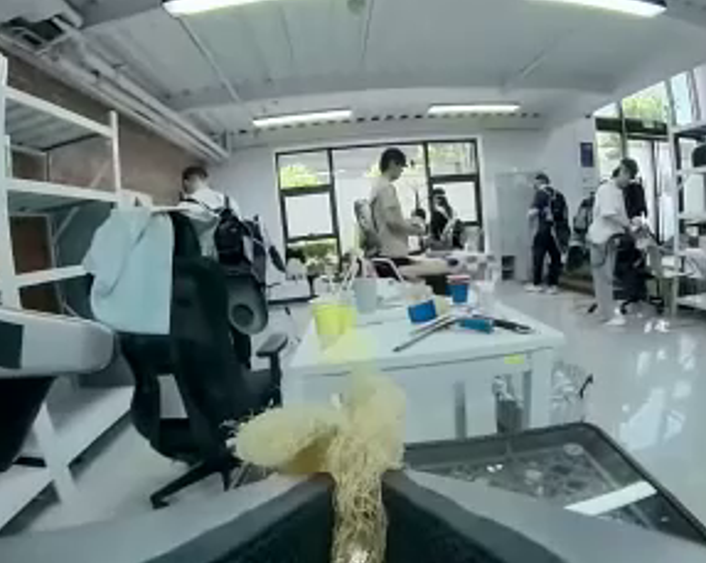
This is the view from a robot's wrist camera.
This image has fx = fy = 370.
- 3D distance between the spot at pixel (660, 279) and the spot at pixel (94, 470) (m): 4.71
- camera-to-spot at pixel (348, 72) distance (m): 3.83
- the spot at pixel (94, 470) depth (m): 1.55
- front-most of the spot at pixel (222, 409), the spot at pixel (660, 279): spot at pixel (222, 409)
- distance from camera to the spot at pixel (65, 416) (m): 1.80
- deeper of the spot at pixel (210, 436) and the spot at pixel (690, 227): spot at pixel (690, 227)
